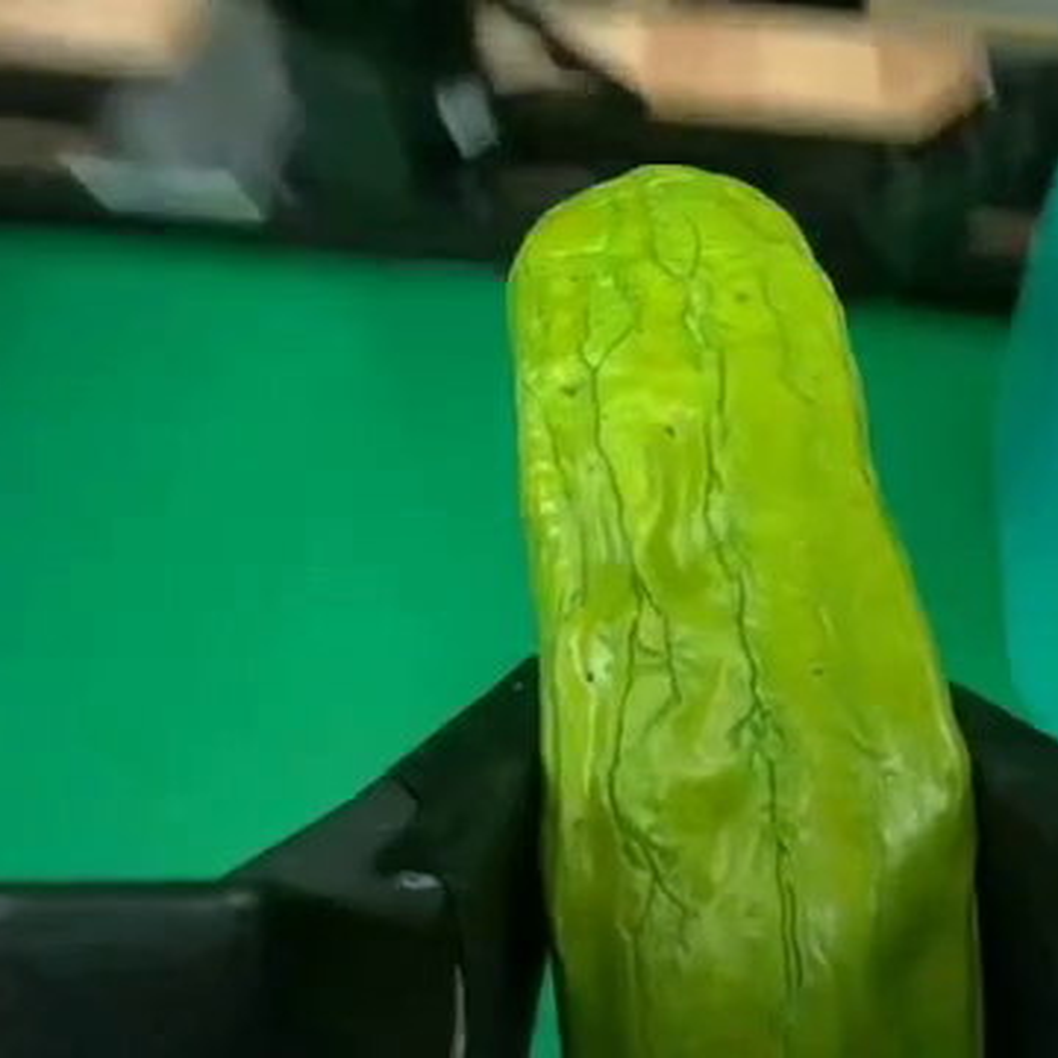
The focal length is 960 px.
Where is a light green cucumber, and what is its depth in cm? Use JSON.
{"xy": [730, 615], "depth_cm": 7.9}
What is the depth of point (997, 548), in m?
0.24
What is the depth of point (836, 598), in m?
0.08
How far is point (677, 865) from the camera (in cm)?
7.1
